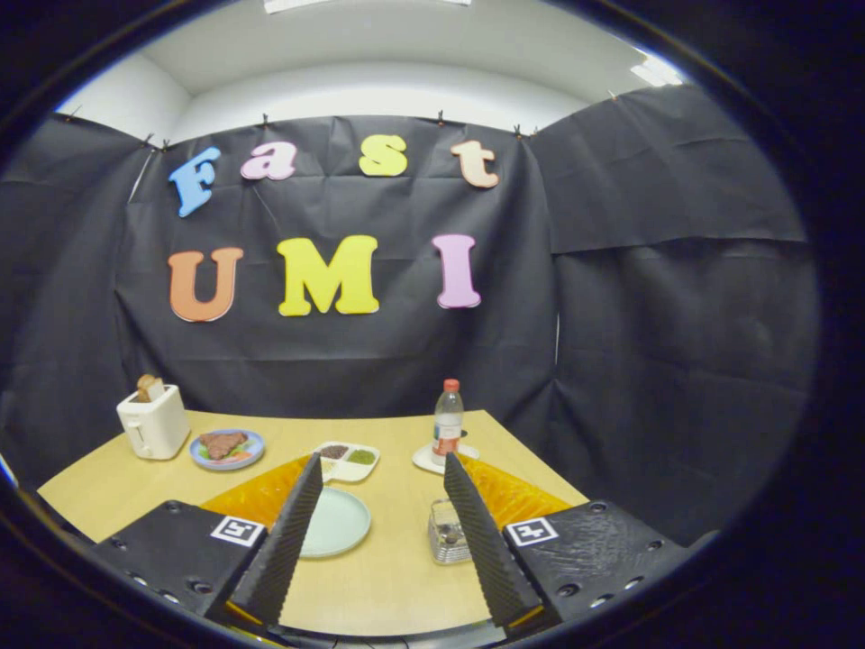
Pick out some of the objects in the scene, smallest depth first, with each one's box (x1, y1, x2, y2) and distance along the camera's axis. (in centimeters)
1. white plate: [300, 488, 371, 558], 38.6 cm
2. cooked steak: [199, 432, 248, 460], 55.1 cm
3. white divided sauce dish: [312, 441, 380, 483], 56.2 cm
4. plastic bottle with red cap: [432, 379, 464, 466], 57.0 cm
5. blue plate: [189, 429, 265, 471], 58.7 cm
6. white plate: [412, 443, 479, 475], 61.5 cm
7. colorful foam letter: [168, 147, 221, 218], 79.3 cm
8. colorful foam letter: [168, 248, 243, 322], 86.6 cm
9. colorful foam letter: [241, 142, 297, 180], 87.5 cm
10. colorful foam letter: [359, 134, 407, 177], 95.8 cm
11. colorful foam letter: [451, 141, 499, 188], 99.0 cm
12. colorful foam letter: [277, 235, 379, 316], 100.0 cm
13. colorful foam letter: [432, 234, 481, 309], 104.3 cm

